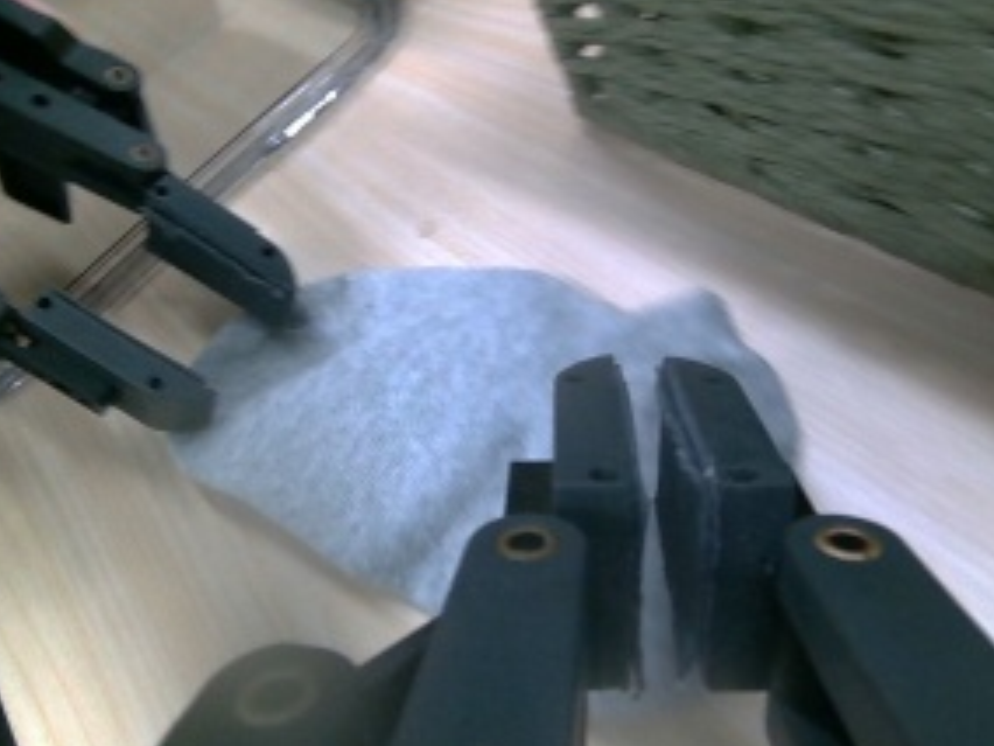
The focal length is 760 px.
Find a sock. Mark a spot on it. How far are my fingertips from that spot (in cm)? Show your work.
Where the fingertips would meet: at (631, 430), depth ≈ 11.2 cm
Sock: at (411, 390), depth ≈ 16.7 cm
Forward = object depth - fingertip depth = 16.7 - 11.2 = 5.5 cm
Right of the fingertips ≈ -4.4 cm
Down from the fingertips ≈ -0.5 cm
Total distance = √(forward² + right² + down²) = √(5.5² + (-4.4)² + (-0.5)²) = 7.1 cm
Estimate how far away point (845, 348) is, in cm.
15.1
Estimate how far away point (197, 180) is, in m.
0.25
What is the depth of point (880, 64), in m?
0.12
